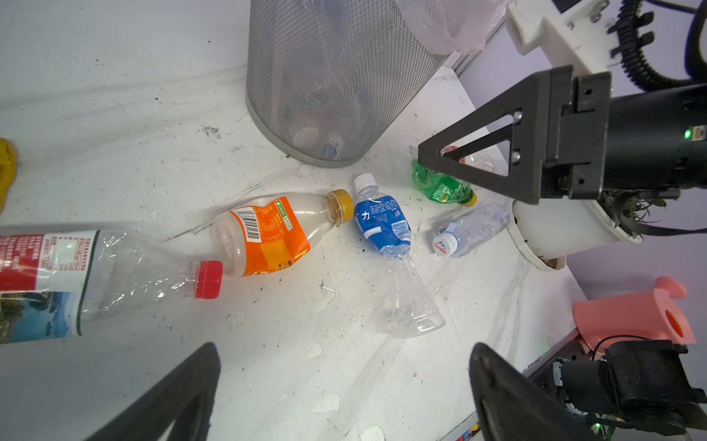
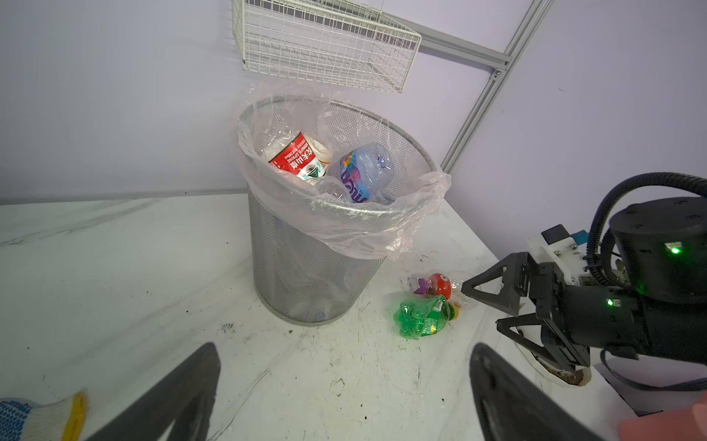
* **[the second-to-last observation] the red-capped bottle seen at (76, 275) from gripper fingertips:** 8.0 in.
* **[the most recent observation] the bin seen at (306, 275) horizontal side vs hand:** Left.
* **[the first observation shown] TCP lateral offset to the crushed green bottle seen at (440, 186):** 6.8 in right.
